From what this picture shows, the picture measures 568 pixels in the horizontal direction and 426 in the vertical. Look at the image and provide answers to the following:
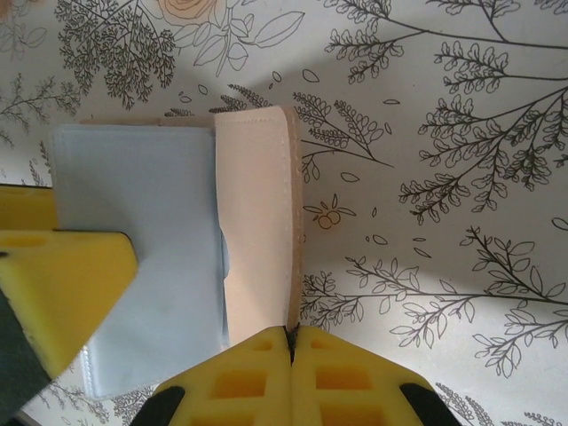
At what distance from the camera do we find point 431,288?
11.3 cm

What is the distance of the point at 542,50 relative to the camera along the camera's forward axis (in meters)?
0.088

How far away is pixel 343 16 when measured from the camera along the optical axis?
4.30 inches

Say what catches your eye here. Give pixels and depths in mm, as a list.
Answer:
- grey-blue sleeve [151, 203]: 114 mm
- cover [253, 203]: 110 mm

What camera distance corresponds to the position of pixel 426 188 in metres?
0.107

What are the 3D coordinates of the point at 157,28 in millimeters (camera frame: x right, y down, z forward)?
(-55, -78, 145)

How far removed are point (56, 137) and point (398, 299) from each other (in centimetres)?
11.9

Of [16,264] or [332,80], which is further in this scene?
[332,80]

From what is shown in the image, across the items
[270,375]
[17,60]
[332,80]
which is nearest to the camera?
[270,375]

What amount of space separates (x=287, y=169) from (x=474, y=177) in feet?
0.180

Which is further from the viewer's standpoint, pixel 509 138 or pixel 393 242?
pixel 393 242

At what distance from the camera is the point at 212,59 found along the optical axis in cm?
13.5

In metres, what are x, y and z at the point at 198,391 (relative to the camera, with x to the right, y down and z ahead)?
(-0.016, 0.033, 0.063)

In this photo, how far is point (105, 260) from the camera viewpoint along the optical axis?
102mm

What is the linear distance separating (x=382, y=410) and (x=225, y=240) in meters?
0.084

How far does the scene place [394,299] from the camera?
4.70 inches

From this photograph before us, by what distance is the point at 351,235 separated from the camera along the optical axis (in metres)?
0.122

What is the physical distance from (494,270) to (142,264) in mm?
112
